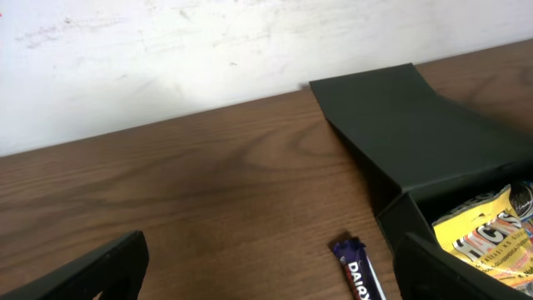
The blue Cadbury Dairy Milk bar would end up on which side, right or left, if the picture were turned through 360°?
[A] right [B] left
A

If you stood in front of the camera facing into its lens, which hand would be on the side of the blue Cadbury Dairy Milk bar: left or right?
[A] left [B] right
A

